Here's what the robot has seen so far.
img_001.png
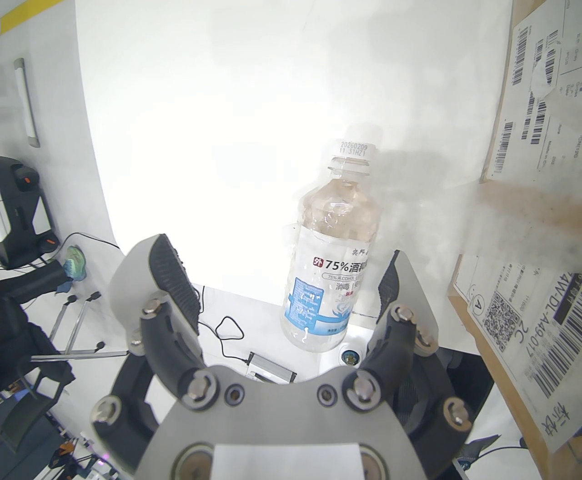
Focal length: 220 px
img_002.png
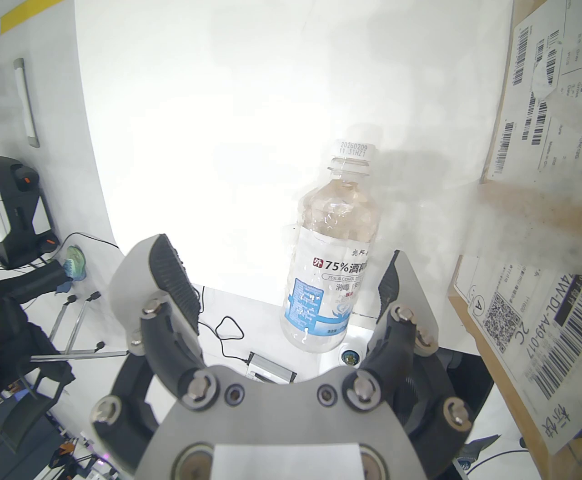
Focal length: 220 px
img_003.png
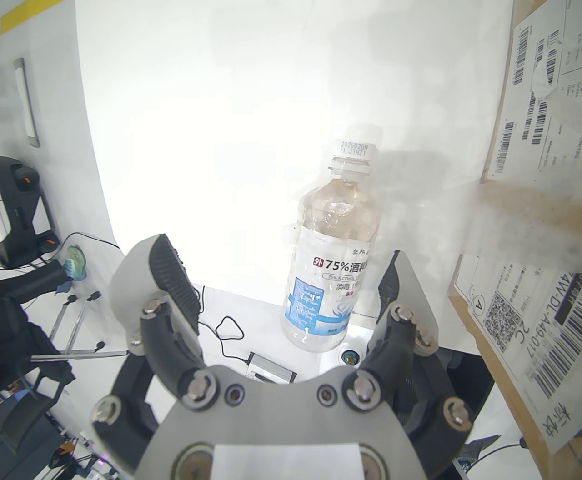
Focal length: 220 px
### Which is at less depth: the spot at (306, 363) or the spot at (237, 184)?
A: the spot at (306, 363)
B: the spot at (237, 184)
B: the spot at (237, 184)

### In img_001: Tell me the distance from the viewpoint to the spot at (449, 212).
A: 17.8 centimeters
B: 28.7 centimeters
A: 17.8 centimeters

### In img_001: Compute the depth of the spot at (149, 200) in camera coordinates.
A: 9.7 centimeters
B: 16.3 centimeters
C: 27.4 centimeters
C: 27.4 centimeters

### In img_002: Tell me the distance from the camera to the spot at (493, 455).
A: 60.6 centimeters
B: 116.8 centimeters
A: 60.6 centimeters

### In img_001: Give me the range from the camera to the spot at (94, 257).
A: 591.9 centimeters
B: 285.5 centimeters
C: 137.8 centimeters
C: 137.8 centimeters

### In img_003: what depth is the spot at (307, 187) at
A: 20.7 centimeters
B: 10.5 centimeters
A: 20.7 centimeters

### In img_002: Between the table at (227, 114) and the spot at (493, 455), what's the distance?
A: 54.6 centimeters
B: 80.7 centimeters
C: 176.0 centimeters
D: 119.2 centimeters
D: 119.2 centimeters

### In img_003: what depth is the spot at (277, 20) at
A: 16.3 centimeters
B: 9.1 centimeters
A: 16.3 centimeters

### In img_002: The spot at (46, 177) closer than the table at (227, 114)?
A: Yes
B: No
B: No

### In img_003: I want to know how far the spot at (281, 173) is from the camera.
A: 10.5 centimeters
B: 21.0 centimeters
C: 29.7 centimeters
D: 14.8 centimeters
B: 21.0 centimeters

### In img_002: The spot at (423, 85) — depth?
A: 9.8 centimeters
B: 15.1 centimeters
B: 15.1 centimeters

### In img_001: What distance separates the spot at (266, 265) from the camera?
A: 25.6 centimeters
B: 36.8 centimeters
A: 25.6 centimeters

